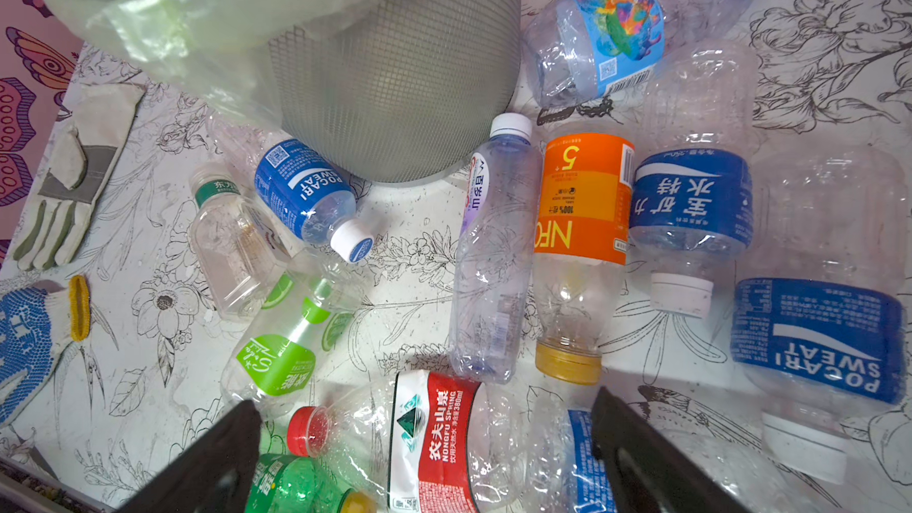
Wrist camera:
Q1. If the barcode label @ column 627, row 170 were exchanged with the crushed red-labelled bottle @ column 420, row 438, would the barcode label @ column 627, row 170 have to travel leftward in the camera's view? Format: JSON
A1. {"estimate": "yes"}

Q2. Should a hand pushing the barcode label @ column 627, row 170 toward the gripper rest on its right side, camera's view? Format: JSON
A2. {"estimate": "yes"}

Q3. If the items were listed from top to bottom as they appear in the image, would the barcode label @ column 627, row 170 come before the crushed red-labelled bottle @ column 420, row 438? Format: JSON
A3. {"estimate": "yes"}

